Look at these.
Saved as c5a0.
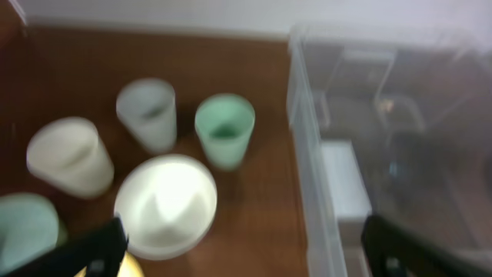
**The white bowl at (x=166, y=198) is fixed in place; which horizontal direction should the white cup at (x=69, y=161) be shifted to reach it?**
right

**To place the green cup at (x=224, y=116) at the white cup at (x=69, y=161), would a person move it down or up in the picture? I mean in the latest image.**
down

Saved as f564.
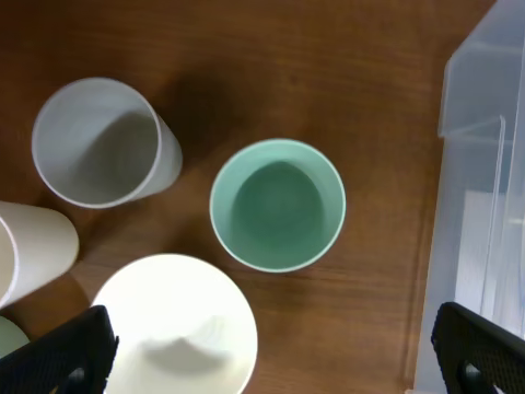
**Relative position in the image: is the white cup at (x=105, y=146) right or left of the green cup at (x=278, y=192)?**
left

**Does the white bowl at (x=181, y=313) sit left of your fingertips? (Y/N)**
Y

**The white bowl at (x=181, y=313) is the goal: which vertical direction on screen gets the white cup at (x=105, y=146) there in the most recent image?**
down

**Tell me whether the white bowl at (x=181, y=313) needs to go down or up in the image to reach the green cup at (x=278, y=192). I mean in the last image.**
up

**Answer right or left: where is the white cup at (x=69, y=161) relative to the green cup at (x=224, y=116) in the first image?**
left

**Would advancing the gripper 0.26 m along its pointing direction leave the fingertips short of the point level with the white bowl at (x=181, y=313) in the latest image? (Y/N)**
N

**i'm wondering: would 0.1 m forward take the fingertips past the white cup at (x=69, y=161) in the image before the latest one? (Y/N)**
N

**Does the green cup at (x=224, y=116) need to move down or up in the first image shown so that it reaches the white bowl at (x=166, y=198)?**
down

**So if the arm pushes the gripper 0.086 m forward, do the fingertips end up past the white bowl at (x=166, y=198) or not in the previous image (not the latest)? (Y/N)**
N

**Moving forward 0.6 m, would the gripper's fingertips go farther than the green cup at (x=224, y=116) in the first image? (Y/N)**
Y

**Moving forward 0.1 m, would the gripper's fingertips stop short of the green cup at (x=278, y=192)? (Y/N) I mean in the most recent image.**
Y

